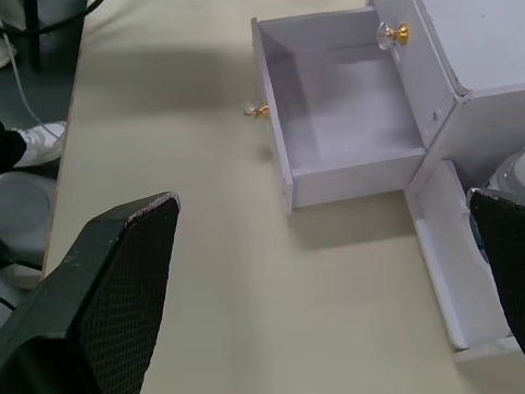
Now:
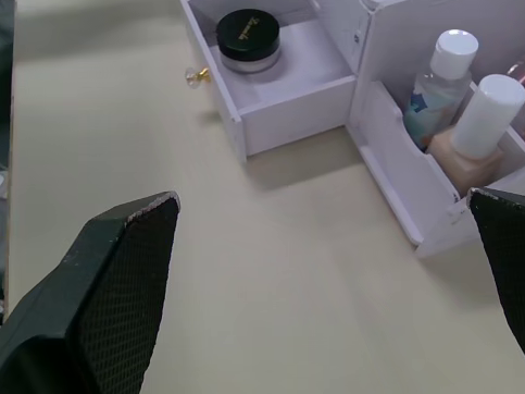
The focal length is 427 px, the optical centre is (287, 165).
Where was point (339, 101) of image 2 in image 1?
[402, 170]
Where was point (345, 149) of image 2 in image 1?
[398, 215]
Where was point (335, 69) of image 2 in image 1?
[403, 125]
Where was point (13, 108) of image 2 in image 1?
[69, 108]
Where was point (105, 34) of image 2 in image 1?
[171, 38]
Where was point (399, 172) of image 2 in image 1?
[453, 266]
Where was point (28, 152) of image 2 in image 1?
[76, 160]
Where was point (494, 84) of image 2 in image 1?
out of view
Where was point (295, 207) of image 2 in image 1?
[332, 274]
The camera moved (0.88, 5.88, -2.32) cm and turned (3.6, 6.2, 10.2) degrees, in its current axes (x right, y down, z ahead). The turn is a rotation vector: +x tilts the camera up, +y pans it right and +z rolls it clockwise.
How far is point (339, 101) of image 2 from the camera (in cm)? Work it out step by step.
Match in image 1: (402, 170)
Lens distortion: small
Without the rotation = (402, 170) rotated by (-3.6, -6.2, -10.2) degrees = (355, 180)
Parallax in y = 180 − 101 = 79 px
Pixels from centre = 180 − 165 = 15 px
Depth = (focal length × move down − pixels from centre × move ahead) ÷ parallax = (427 × 5.88 − 15 × (-2.32)) ÷ 79 = (2510.76 − (-34.8)) ÷ 79 = 2545.56 ÷ 79 = 32.2 cm
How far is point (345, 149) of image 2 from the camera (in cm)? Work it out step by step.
Match in image 1: (398, 215)
Lens distortion: small
Without the rotation = (398, 215) rotated by (-3.6, -6.2, -10.2) degrees = (360, 225)
Parallax in y = 225 − 149 = 76 px
Pixels from centre = 225 − 165 = 60 px
Depth = (focal length × move down − pixels from centre × move ahead) ÷ parallax = (427 × 5.88 − 60 × (-2.32)) ÷ 76 = (2510.76 − (-139.2)) ÷ 76 = 2649.96 ÷ 76 = 34.9 cm
